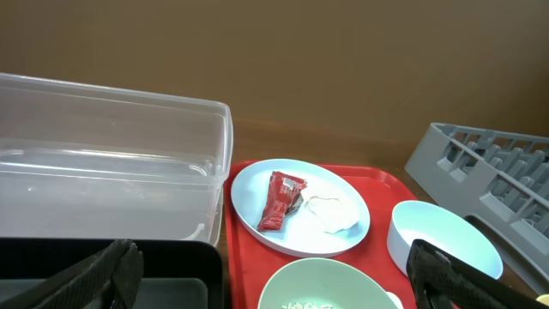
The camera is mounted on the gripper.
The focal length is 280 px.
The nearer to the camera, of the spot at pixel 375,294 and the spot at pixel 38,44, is the spot at pixel 375,294.
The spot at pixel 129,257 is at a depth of 8.8 cm.
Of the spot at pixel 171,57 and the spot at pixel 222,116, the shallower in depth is the spot at pixel 222,116.
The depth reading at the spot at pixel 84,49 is 50.7 cm.
